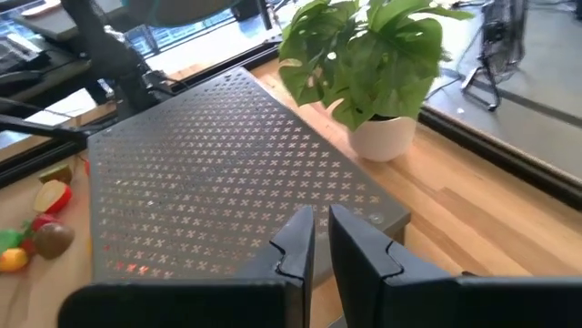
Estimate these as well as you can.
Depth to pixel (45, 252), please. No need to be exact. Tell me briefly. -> About 0.42 m from the camera.
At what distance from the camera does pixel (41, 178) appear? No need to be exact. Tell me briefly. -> 0.51 m or so.
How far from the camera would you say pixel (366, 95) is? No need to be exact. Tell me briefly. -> About 0.28 m.
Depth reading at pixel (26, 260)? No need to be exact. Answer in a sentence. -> I'd say 0.43 m.
